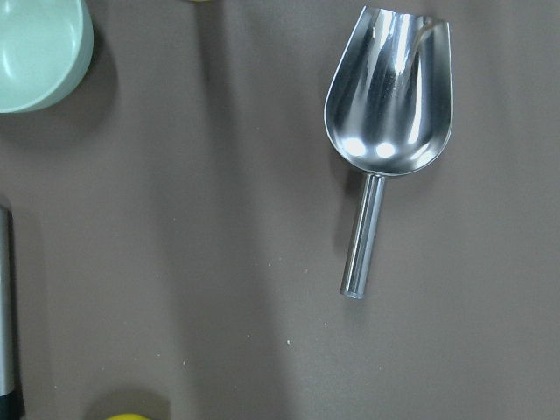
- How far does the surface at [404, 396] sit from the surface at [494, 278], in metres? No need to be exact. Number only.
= 0.13
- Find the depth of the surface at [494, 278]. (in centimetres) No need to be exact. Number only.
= 34
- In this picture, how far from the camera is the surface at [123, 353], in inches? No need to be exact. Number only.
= 15
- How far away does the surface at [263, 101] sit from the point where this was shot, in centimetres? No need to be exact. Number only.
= 35
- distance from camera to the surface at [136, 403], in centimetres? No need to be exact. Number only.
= 37
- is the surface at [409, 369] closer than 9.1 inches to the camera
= Nope
